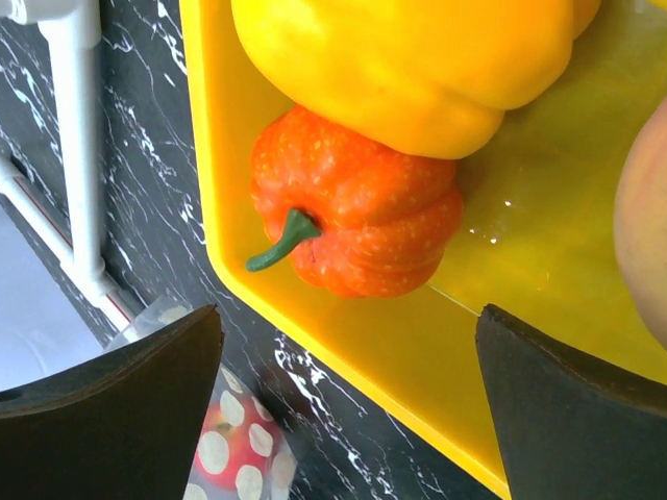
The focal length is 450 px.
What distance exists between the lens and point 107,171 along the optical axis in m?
0.41

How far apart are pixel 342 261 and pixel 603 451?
0.10 meters

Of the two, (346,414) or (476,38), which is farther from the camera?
(346,414)

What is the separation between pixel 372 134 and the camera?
12.2 centimetres

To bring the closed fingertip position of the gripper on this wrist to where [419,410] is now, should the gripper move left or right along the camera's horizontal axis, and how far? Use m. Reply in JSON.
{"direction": "right", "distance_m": 0.033}

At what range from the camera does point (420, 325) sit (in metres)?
0.20

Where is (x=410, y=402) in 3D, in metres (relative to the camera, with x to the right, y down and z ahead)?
(0.029, 0.058, 0.171)

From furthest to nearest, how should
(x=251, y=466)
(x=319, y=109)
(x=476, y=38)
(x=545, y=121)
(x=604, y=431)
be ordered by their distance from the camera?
(x=251, y=466) → (x=545, y=121) → (x=319, y=109) → (x=476, y=38) → (x=604, y=431)

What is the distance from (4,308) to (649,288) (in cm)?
90.6

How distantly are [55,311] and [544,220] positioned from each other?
2.796 feet

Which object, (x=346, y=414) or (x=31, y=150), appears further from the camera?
(x=31, y=150)

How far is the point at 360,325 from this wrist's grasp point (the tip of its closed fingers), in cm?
4.9

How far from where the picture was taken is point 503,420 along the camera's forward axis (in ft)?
0.39

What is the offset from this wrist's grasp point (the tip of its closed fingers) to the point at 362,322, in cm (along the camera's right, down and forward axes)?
(1.4, 1.2, 4.7)

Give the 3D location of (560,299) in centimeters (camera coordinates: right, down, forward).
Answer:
(8.9, 1.9, 17.2)

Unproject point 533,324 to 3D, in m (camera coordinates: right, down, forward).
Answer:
(0.084, 0.031, 0.185)

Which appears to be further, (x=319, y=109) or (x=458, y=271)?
(x=458, y=271)

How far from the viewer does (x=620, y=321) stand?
159 mm

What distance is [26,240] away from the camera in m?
0.77

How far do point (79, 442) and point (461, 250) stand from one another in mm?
155

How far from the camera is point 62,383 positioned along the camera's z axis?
84mm

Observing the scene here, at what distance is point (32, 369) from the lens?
2.500ft

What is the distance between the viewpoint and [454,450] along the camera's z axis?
0.16 m

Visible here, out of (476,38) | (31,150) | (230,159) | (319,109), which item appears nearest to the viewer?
(476,38)

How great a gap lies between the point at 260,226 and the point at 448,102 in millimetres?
124

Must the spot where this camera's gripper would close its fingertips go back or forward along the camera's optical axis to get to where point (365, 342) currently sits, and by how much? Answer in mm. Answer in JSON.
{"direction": "forward", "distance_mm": 40}

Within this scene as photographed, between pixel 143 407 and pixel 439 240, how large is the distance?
0.10 meters
